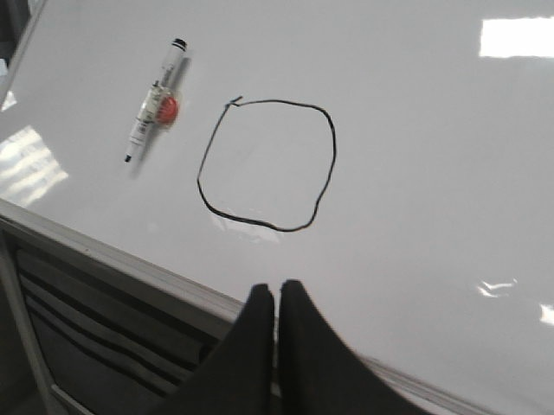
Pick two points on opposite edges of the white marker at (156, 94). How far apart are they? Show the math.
True size ≈ 13.9 cm
Edges: (126, 161), (182, 39)
Size in the image = √((182 − 126)² + (161 − 39)²) = 134 px
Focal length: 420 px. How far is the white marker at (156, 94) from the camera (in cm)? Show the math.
Distance from the camera = focal length × true size / size in the image = 420 × 13.9 / 134 = 43.6 cm
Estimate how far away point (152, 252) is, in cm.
41.9
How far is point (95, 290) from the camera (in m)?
0.562
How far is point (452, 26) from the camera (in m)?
0.326
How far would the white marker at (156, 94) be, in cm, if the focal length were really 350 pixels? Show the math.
Distance from the camera = focal length × true size / size in the image = 350 × 13.9 / 134 = 36.3 cm
